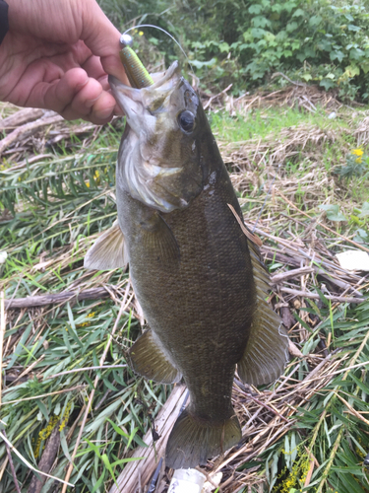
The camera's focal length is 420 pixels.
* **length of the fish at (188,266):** 334 mm
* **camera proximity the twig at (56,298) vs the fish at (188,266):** the fish
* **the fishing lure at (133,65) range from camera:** 352 mm
